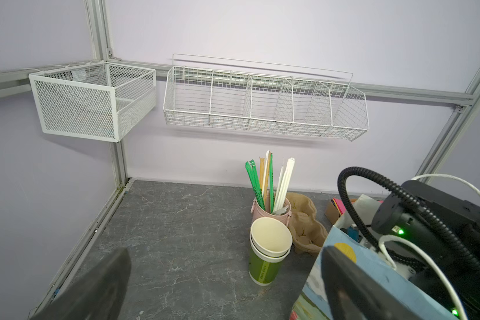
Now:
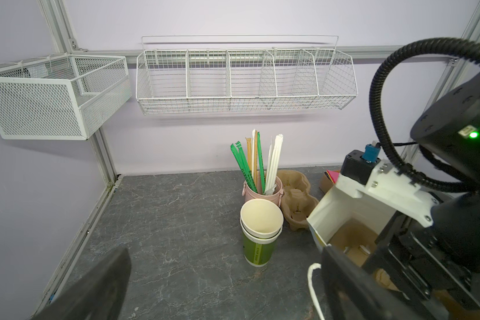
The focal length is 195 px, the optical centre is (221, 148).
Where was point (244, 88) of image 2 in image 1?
[260, 110]
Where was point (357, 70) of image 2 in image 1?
[369, 106]
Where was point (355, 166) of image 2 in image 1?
moved
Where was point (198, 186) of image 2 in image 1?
[206, 198]
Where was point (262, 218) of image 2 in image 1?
[272, 236]
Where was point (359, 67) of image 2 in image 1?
[371, 104]
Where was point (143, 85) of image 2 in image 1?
[169, 97]
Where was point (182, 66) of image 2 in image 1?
[206, 84]
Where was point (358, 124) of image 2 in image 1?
[366, 157]
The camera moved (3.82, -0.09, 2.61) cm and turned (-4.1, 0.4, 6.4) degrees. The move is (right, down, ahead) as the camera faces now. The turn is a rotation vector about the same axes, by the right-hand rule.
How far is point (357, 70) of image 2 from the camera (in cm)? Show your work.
In image 1: (369, 106)
Lens distortion: small
With the camera's turn undone = (369, 106) rotated by (4.1, -0.4, -6.4) degrees = (364, 75)
Shift in x = 364 - 357 = 7 px, too small to triangulate
Depth ≈ 64.7 cm
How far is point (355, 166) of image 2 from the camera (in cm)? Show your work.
In image 1: it moved, so can't triangulate
Depth ≈ 23.4 cm
